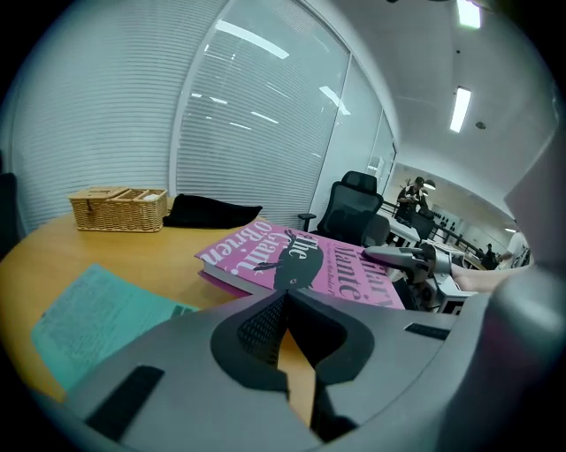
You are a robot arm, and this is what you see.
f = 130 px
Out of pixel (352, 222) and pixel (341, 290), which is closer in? Going with pixel (341, 290).
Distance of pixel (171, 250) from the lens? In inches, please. I'd say 9.4 inches.
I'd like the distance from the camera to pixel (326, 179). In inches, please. It's about 47.1 inches away.
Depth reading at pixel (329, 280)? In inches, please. Its depth is about 5.3 inches.
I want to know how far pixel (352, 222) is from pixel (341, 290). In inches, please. Roughly 47.7 inches.
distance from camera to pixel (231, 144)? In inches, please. About 23.6 inches.
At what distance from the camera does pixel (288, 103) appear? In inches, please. Roughly 25.6 inches.
